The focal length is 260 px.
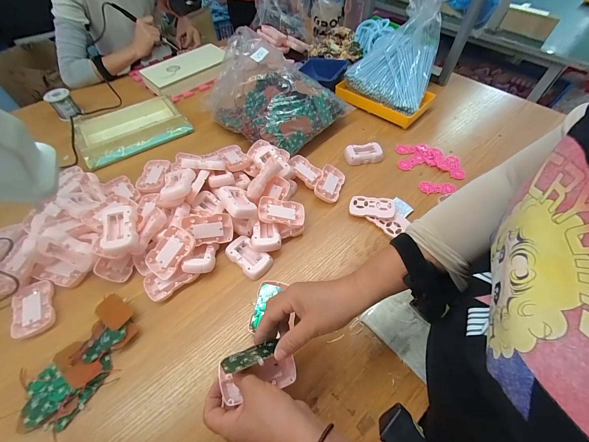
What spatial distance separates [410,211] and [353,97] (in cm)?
43.8

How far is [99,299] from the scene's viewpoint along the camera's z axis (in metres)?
0.467

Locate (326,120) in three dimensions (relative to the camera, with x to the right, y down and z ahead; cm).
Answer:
(8.4, -26.7, 69.5)

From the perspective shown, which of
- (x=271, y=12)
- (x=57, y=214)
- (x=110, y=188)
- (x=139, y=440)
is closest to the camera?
(x=139, y=440)

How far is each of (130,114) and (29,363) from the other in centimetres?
63.8

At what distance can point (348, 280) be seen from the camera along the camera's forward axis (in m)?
0.303

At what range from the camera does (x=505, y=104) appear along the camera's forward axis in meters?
0.824

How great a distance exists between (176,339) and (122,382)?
0.088m

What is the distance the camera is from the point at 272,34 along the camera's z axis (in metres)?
0.997

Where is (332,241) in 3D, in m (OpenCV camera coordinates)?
(0.077, 0.041, 0.533)

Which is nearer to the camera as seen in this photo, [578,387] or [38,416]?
[578,387]

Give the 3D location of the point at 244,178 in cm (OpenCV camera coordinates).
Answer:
(-12.0, -10.1, 62.4)

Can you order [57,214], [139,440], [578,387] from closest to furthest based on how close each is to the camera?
1. [578,387]
2. [139,440]
3. [57,214]

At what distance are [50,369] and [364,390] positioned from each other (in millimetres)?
469

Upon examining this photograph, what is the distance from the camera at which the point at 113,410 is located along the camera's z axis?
0.372 meters

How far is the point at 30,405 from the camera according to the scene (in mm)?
366

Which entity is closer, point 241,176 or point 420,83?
point 241,176

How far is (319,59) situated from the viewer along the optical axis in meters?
0.932

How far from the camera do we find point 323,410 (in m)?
0.364

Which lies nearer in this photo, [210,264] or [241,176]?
[210,264]

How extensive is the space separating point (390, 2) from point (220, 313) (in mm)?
1748

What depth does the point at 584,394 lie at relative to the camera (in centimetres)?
11.4

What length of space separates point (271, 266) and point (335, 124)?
477 millimetres
